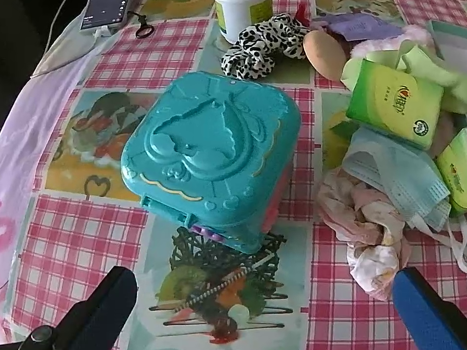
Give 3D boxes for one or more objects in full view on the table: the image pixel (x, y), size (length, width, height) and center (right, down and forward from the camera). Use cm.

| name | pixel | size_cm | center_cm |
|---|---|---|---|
| teal plastic toy box | [212, 157] | [7.9, 7.7, 8.3] | [-0.6, 0.2, 17.5] |
| pink scrunchie | [360, 215] | [8.7, 4.3, 2.3] | [8.2, 3.5, 17.6] |

